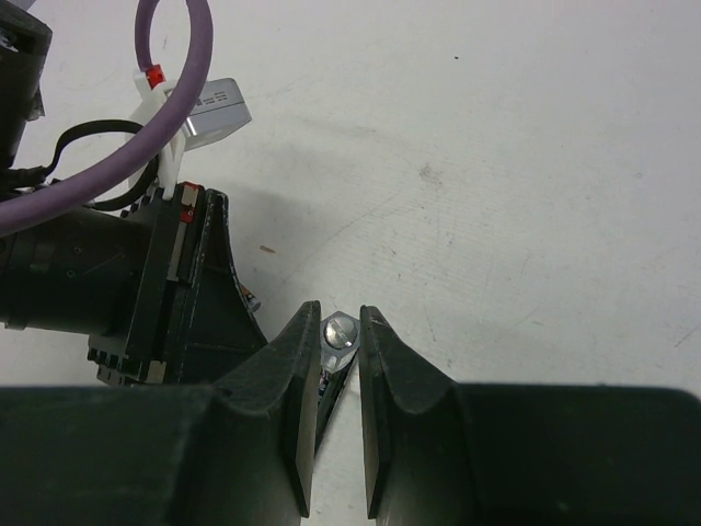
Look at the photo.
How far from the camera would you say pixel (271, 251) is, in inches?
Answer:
Around 12.1 inches.
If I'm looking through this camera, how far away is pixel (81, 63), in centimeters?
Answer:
It's about 41.9 centimeters away.
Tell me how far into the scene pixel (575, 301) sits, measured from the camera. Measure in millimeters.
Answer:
Somewhere near 264 millimeters.
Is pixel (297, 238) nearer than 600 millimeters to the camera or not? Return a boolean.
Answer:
true
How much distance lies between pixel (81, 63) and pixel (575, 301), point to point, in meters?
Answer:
That's roughly 0.484 meters.
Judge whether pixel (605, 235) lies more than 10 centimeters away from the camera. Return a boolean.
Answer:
true
